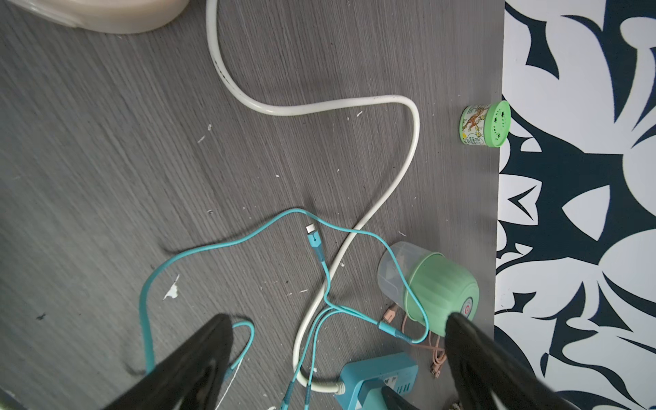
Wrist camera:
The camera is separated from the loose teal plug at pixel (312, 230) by 214 millimeters.
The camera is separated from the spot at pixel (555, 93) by 421 millimeters.
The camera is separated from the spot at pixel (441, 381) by 543 millimeters.
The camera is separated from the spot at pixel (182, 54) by 163 millimeters.
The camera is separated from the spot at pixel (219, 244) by 199 millimeters.
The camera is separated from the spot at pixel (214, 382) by 84 millimeters.
